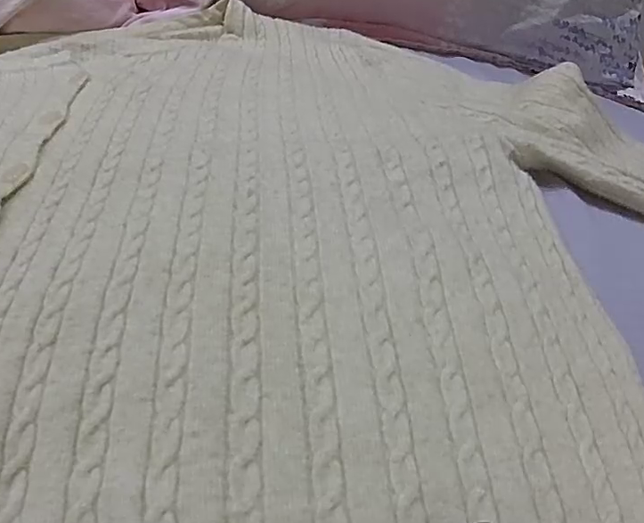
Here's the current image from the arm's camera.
1. Looking at this photo, what's the depth of the surface at column 616, row 359?
A) 16.4 centimetres B) 7.7 centimetres C) 11.2 centimetres D) 5.3 centimetres
A
2. Is the surface at column 93, row 404 nearer the camera than the surface at column 621, row 404, or is it the reverse?
A) the surface at column 93, row 404 B) the surface at column 621, row 404
A
3. At what distance from the camera does the surface at column 501, row 58 appear?
A) 93.4 centimetres B) 197.8 centimetres C) 44.1 centimetres D) 418.8 centimetres
C
